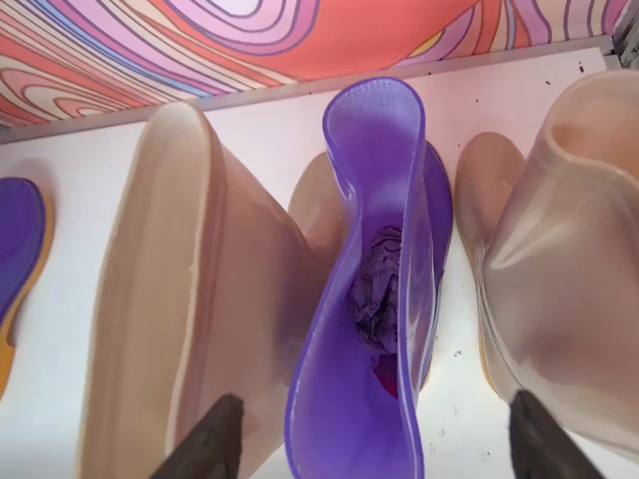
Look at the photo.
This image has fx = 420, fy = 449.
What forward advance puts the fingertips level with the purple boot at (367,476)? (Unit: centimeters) ~3.0 centimeters.
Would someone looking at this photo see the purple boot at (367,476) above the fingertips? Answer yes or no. No.
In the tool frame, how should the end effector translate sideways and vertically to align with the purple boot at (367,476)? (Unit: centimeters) Left 0.4 centimeters / down 7.2 centimeters.
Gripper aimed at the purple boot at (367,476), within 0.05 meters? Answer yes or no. No.
